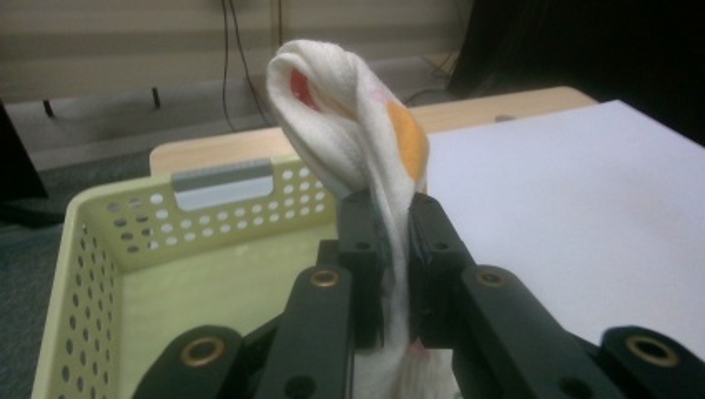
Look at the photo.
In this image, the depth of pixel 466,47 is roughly 1.629 meters.
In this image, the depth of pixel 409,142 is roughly 0.113 meters.
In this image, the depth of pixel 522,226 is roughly 0.401 meters.
